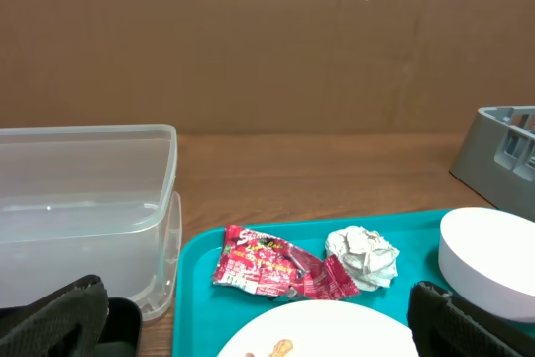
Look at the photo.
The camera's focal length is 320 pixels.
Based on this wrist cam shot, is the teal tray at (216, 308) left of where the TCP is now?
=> Yep
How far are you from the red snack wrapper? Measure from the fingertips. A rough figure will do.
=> ~8 inches
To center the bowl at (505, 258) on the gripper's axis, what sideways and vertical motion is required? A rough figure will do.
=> Right: 9 inches / down: 5 inches
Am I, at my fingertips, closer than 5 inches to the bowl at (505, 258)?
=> Nope
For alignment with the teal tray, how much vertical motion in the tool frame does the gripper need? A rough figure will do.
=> Down: 6 inches
